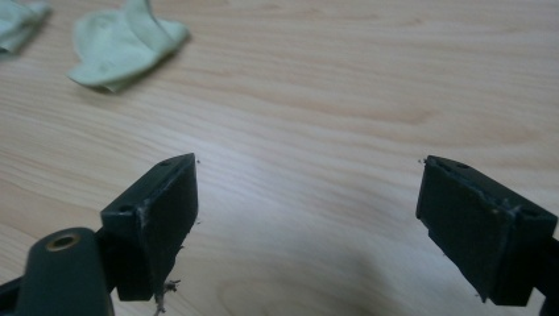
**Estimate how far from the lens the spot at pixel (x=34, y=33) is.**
about 265mm

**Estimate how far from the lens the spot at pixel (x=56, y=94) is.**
about 211mm

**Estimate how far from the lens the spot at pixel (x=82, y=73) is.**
about 204mm

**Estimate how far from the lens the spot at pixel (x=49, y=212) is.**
about 153mm

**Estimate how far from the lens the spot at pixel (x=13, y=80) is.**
about 225mm

